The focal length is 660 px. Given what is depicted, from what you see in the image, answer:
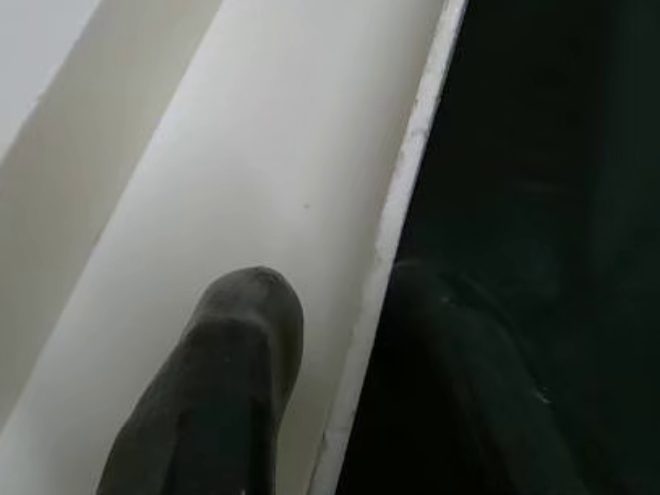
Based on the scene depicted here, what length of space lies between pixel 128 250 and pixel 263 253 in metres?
0.032

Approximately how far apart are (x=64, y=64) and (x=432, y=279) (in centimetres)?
8.8

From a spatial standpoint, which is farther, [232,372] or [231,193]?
[231,193]

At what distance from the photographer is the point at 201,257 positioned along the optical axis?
0.142 metres

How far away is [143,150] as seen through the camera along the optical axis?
157 mm

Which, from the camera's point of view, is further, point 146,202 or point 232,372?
point 146,202

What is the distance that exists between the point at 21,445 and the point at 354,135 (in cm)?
9.5

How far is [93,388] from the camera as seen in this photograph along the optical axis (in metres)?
0.130

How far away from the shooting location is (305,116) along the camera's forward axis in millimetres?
157

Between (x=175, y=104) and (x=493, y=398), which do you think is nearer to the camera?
(x=493, y=398)

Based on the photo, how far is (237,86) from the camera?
0.165m

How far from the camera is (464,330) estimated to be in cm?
7.3

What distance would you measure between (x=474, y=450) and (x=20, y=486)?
0.318ft

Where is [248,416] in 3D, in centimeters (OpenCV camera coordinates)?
(-0.8, 1.7, 6.5)

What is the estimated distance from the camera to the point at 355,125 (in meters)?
0.152

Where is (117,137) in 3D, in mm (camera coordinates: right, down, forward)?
(-48, -25, 146)

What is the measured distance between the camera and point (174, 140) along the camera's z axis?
0.520 ft

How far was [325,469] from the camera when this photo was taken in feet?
0.243

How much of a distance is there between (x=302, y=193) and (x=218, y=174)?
0.071ft

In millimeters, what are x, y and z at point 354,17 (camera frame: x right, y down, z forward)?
(6, -59, 171)

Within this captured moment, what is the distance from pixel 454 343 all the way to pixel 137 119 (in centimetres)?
10.7
